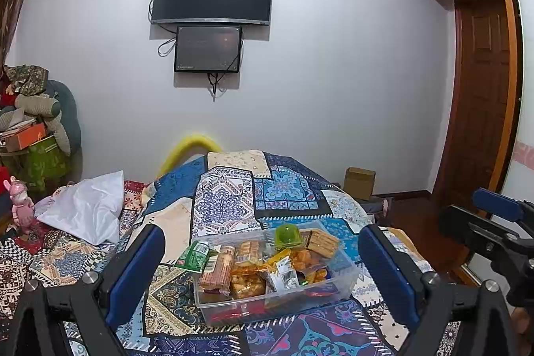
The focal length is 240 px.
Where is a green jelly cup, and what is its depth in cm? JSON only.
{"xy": [288, 234], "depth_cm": 39.4}
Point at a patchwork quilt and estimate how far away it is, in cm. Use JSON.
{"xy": [222, 203], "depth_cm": 65.7}
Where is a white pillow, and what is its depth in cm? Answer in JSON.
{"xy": [84, 207], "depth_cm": 76.5}
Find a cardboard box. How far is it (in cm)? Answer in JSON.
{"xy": [359, 182], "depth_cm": 149.0}
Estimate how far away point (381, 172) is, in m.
1.87
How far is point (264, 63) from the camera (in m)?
1.46
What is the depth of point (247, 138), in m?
1.60
